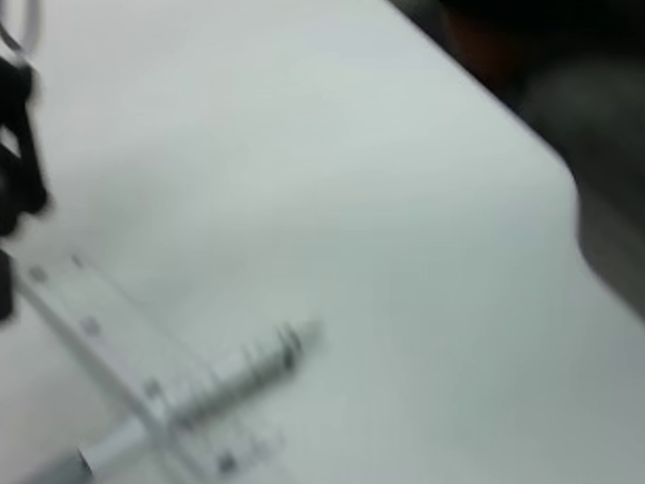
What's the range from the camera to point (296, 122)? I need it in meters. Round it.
0.55m

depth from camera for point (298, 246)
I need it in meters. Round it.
0.49m

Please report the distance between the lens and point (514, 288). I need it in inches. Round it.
18in

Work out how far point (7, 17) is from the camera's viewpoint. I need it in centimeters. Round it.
67cm

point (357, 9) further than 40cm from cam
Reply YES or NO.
YES

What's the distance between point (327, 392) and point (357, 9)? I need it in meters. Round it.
0.24m

